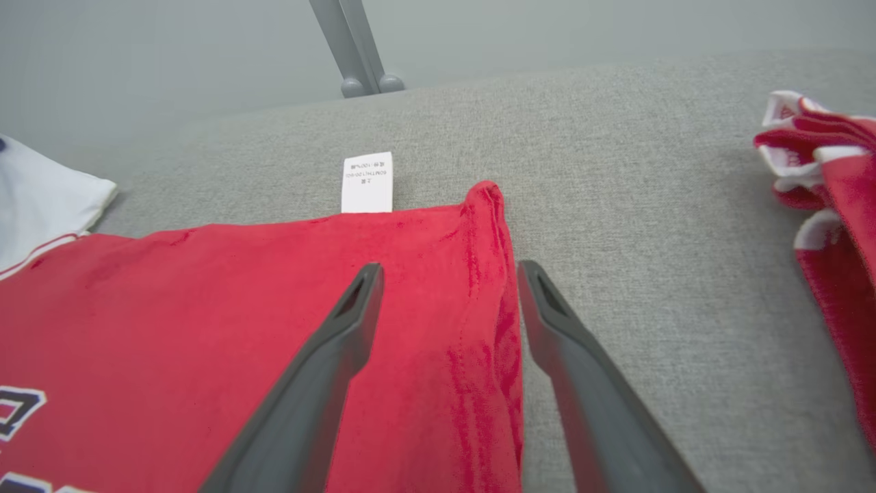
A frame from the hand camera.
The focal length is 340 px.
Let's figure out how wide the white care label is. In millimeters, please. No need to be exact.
26 millimetres
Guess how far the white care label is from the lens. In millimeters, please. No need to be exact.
172 millimetres
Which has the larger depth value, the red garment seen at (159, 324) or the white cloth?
the white cloth
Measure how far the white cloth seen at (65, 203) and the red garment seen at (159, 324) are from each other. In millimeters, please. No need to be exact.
190 millimetres
